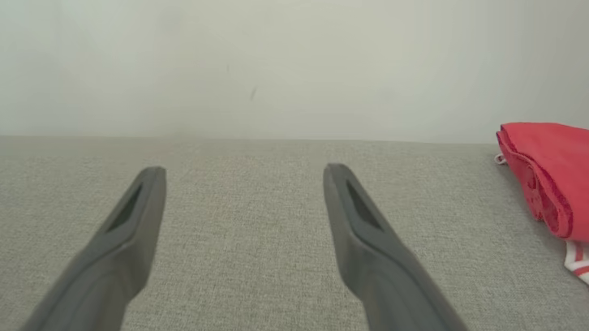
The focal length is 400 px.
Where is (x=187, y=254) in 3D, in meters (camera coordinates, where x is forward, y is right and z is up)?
(0.235, -0.065, -0.054)

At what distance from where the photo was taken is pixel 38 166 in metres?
0.339

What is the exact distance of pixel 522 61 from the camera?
498mm

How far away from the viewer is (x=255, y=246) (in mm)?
242

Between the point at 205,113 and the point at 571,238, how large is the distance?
45.5cm

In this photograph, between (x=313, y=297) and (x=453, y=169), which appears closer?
(x=313, y=297)

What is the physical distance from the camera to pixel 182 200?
0.941 feet

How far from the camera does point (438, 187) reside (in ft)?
1.012

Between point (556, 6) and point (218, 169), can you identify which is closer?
point (218, 169)

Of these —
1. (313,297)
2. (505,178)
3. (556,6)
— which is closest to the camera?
(313,297)

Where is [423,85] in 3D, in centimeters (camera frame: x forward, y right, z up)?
(52.2, 16.4, 10.3)

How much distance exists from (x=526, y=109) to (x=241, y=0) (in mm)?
386

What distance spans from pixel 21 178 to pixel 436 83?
474 millimetres

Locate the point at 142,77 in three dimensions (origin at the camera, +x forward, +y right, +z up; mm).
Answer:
(552, -217, 127)

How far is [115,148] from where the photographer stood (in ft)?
1.252

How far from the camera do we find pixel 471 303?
8.16 inches

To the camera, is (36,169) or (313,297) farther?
(36,169)

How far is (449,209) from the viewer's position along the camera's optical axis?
0.281 meters

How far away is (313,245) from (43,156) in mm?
284

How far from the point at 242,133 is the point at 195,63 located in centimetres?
11.7

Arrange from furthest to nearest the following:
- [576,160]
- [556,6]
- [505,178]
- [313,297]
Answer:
1. [556,6]
2. [505,178]
3. [576,160]
4. [313,297]

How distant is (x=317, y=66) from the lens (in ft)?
1.720

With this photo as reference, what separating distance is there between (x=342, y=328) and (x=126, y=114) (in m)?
0.499
